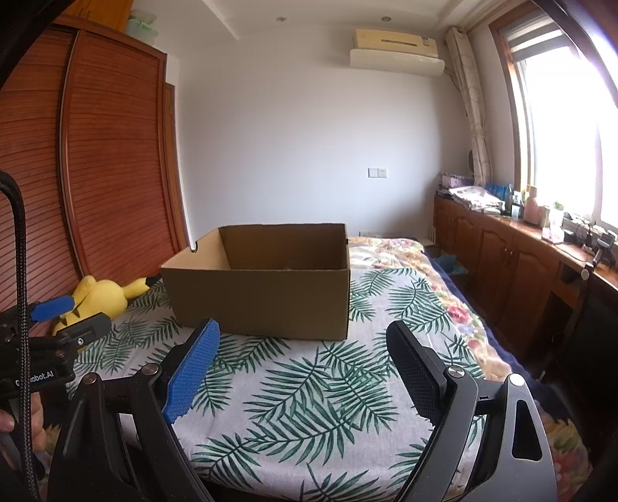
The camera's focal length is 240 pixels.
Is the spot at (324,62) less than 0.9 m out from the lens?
no
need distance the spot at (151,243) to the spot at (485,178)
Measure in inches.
approximately 95.4 in
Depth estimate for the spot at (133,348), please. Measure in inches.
approximately 12.6 in
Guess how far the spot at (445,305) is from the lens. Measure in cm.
approximately 79.6 cm
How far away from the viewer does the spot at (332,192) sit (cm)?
approximately 210.0 cm
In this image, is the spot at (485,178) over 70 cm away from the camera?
yes
